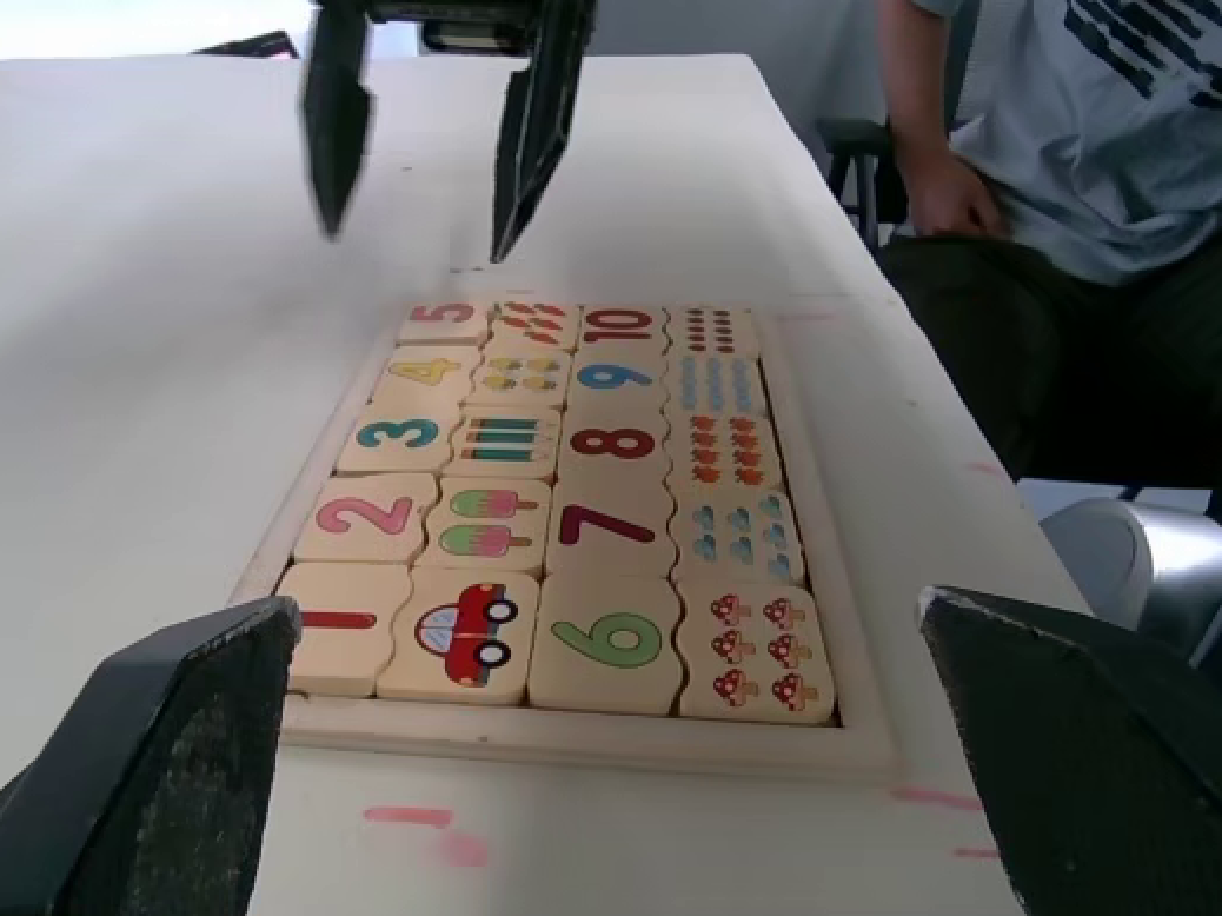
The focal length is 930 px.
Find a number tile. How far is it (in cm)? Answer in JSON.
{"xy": [606, 658], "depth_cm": 17.9}
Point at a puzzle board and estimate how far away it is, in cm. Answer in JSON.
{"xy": [554, 540], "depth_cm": 20.9}
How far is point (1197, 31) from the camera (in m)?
0.78
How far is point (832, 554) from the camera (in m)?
0.21
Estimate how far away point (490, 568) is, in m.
0.20
